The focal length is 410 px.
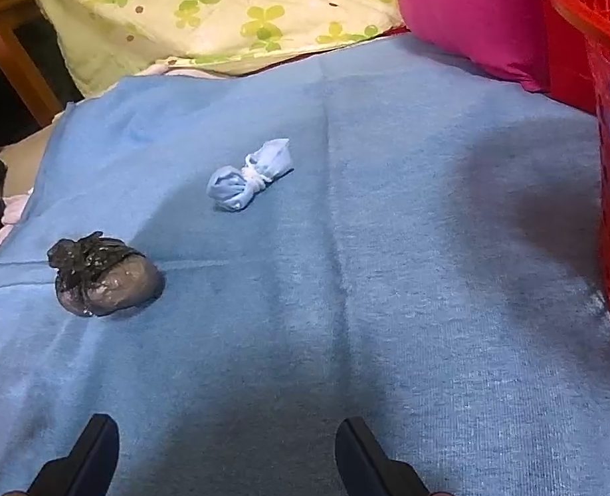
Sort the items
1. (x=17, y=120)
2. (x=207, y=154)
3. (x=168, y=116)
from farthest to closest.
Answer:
1. (x=17, y=120)
2. (x=168, y=116)
3. (x=207, y=154)

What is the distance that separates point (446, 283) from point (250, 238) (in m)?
0.144

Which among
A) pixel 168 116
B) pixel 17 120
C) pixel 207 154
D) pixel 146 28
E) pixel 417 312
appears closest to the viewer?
pixel 417 312

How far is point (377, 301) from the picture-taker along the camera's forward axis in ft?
0.695

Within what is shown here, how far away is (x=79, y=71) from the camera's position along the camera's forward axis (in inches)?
38.07

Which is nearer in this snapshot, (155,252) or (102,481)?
(102,481)

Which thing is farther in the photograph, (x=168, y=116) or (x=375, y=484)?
(x=168, y=116)

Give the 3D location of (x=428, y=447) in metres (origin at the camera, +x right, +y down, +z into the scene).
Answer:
(0.054, 0.078, 0.147)

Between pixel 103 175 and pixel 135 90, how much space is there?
0.203 meters

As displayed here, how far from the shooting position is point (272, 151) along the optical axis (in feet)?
1.080

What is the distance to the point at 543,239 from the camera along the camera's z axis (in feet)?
0.698

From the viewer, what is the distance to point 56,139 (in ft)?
2.107

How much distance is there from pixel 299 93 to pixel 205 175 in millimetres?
187

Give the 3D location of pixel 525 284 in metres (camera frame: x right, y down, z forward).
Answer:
(0.117, 0.014, 0.192)

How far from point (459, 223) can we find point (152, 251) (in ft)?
0.790

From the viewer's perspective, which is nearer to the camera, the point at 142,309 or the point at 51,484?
the point at 51,484

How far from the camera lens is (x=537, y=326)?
0.568ft

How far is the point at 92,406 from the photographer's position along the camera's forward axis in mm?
214

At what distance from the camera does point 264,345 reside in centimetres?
21.2

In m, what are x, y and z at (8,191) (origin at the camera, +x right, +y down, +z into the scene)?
(-0.611, -0.147, 0.695)

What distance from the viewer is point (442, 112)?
0.355 metres

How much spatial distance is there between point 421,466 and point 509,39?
40.9cm

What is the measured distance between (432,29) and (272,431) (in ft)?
1.735
